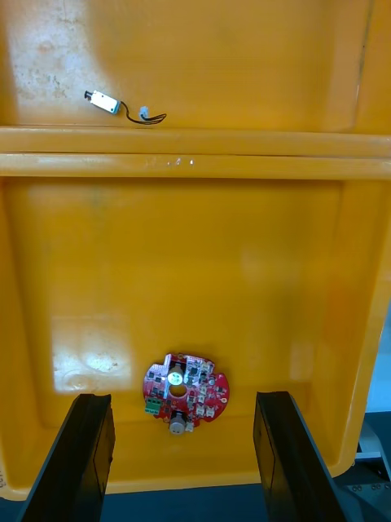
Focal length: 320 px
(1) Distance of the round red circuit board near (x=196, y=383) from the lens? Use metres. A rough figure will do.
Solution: 0.33 metres
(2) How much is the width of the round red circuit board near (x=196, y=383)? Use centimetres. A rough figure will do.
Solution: 9 centimetres
